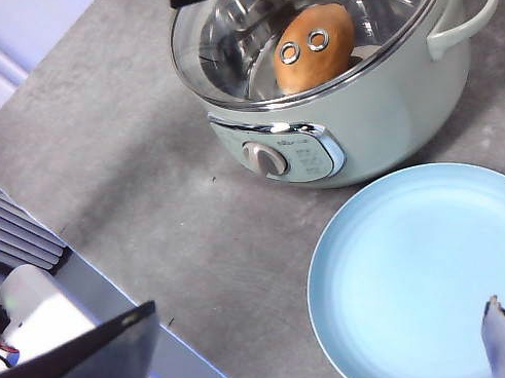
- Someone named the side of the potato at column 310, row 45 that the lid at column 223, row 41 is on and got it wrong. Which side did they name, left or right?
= right
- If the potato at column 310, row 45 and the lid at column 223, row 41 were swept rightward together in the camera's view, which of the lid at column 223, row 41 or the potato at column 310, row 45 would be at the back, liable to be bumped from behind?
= the lid
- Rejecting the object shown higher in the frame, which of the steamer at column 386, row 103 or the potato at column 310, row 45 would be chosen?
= the steamer
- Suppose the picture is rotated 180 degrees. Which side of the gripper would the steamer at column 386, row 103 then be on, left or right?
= left
